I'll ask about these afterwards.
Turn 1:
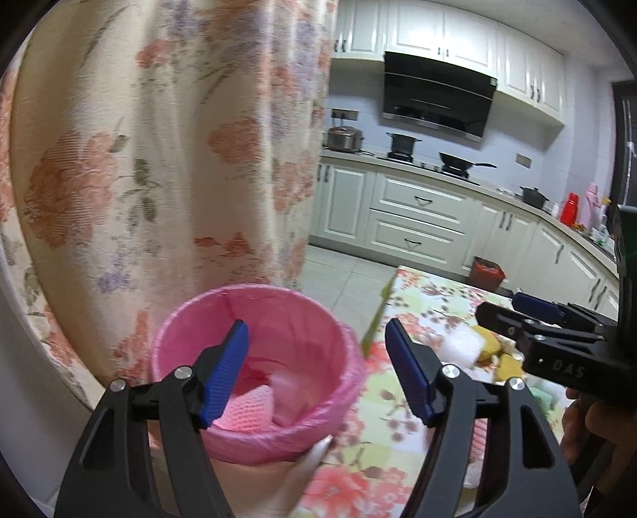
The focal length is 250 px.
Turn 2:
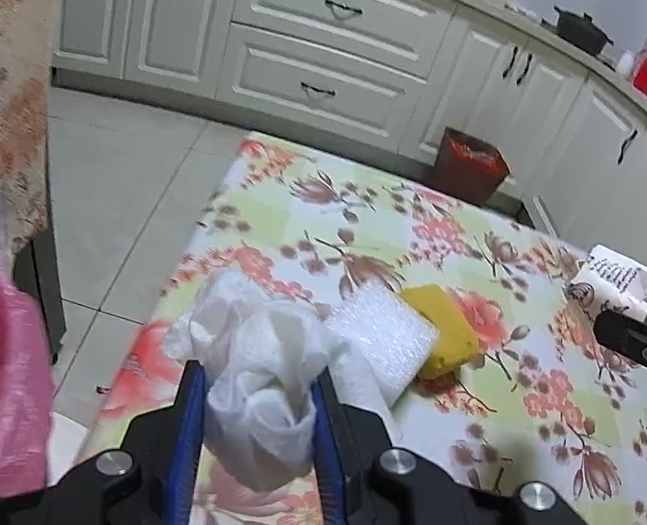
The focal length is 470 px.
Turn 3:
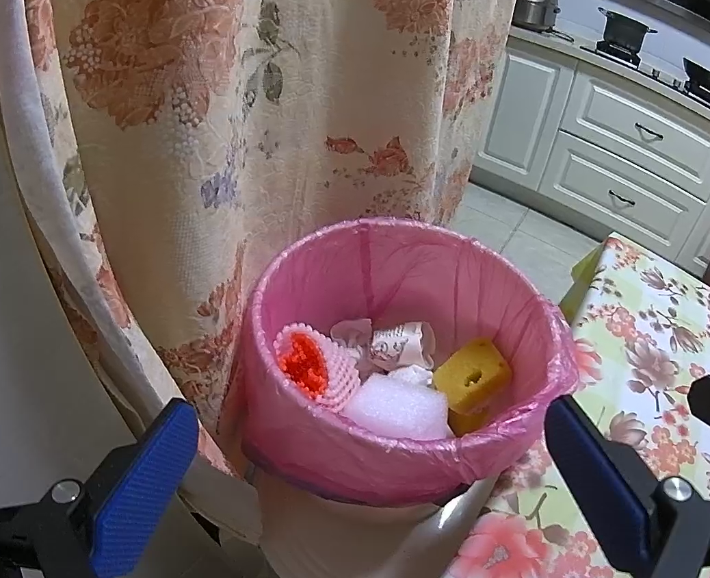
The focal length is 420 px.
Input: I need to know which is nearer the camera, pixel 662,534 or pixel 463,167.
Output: Pixel 662,534
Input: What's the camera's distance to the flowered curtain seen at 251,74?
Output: 24.2 cm
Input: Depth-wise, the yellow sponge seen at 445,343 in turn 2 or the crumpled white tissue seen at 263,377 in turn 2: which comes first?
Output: The crumpled white tissue
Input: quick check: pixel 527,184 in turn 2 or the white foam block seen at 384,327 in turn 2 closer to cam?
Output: The white foam block seen at 384,327 in turn 2
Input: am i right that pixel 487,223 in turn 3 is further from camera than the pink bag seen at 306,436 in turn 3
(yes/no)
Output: Yes
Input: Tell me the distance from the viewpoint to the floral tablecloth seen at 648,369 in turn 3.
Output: 37.4 cm
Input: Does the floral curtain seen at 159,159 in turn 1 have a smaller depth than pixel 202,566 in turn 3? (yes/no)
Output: Yes
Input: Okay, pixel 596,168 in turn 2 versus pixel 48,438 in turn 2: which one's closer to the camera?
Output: Pixel 48,438 in turn 2
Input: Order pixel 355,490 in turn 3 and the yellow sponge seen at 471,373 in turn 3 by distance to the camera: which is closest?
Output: Pixel 355,490 in turn 3
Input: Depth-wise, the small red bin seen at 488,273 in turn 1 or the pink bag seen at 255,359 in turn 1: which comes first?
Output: The pink bag
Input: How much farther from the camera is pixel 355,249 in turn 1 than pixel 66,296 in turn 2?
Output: 95.8 cm
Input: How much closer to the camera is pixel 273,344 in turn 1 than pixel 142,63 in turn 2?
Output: 116.4 cm
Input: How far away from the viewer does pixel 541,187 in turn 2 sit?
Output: 173.6 cm
